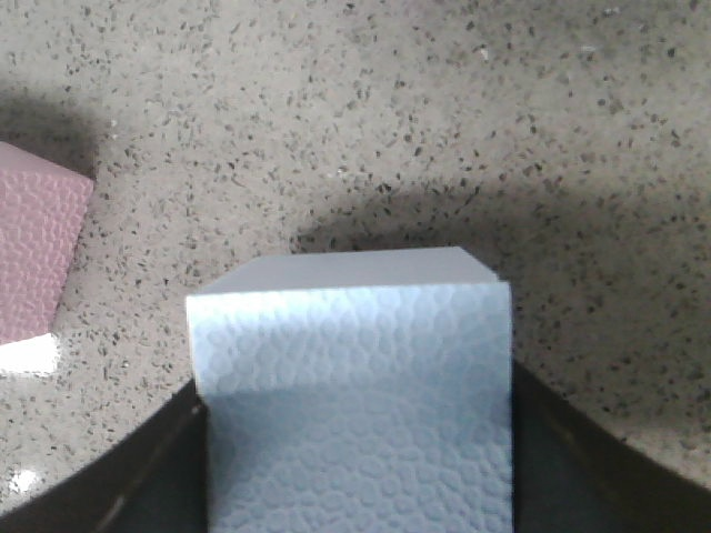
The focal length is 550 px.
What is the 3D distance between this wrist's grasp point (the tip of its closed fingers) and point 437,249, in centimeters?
5.8

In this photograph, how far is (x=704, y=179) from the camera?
0.151 meters

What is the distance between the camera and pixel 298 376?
0.341ft

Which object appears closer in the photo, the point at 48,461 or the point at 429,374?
the point at 429,374

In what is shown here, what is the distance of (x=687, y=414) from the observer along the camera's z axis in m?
0.154

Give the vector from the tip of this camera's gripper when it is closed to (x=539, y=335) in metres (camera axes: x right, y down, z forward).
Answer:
(0.052, -0.008, 0.046)

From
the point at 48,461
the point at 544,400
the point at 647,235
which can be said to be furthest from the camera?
the point at 48,461

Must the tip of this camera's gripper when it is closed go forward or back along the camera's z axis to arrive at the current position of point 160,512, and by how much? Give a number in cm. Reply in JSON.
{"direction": "back", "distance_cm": 4.0}

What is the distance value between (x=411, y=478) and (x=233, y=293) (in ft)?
0.159

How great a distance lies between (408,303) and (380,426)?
0.080 feet

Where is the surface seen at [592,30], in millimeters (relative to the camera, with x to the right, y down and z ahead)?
(68, -63, 156)

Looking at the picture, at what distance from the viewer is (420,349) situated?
4.00 inches

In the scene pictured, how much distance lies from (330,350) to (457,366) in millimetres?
24

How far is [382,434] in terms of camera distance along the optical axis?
0.341 feet

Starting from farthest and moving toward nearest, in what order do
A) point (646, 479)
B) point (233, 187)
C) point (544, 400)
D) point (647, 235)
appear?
point (233, 187) → point (647, 235) → point (544, 400) → point (646, 479)

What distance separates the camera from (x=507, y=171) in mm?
162

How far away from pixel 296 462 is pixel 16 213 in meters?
0.119

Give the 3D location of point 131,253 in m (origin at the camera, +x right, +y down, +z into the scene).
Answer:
(-0.076, 0.000, 0.190)

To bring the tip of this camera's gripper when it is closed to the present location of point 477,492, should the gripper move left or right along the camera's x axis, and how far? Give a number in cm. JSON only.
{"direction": "right", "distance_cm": 2.0}

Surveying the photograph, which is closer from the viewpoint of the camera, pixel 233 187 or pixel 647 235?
pixel 647 235

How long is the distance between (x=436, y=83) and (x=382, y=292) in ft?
0.294

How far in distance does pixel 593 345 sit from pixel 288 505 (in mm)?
100

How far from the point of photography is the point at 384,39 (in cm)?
16.9

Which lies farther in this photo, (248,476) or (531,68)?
(531,68)

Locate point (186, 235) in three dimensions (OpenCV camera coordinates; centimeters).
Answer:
(-5.6, -0.6, 18.6)

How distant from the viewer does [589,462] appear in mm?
74

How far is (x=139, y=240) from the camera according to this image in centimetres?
18.9
